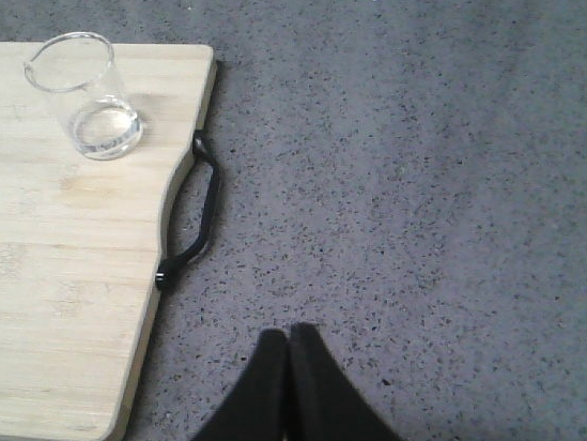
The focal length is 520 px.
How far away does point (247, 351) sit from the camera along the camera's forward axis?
0.270 m

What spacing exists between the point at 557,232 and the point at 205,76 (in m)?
0.246

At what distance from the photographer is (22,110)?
35.9 centimetres

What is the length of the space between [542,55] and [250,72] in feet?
0.699

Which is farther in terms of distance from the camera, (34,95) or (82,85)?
(34,95)

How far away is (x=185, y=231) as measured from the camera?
1.032ft

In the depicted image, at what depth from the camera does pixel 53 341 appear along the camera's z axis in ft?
0.854

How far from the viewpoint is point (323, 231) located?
1.014 ft

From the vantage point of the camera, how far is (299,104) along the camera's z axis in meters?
0.371

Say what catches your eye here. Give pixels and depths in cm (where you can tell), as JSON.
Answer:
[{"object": "beaker", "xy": [81, 111]}, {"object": "black handle", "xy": [211, 203], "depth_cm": 31.3}]

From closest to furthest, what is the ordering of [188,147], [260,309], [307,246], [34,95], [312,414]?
[312,414] → [260,309] → [307,246] → [188,147] → [34,95]

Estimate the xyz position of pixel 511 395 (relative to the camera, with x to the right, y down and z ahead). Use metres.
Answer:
(0.104, 0.083, 0.251)

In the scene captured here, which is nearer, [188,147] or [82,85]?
[82,85]

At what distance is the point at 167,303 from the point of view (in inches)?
11.37

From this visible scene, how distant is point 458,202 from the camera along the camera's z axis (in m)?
0.315

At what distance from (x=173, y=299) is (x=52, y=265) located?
0.067m

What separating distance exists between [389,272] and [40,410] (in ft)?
0.609

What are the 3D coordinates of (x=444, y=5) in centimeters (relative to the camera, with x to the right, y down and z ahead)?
(12.1, -17.2, 42.4)
